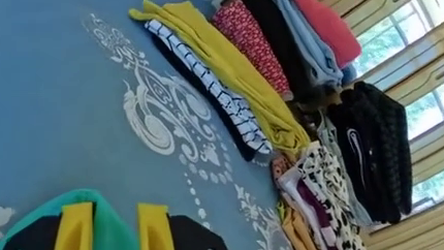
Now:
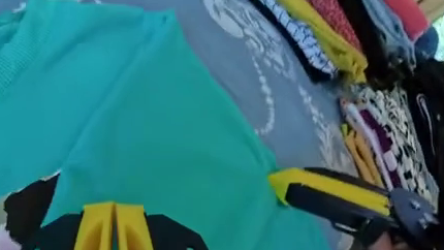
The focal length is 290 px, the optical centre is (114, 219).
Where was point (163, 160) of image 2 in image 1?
out of view
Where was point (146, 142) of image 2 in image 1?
out of view
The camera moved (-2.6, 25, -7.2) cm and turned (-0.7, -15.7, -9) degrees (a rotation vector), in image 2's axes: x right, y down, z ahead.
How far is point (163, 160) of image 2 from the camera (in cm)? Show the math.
In image 1: out of view, so can't triangulate
Depth by eye ≈ 25.6 cm
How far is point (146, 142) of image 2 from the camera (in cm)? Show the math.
In image 1: out of view, so can't triangulate
Depth by eye ≈ 25.4 cm
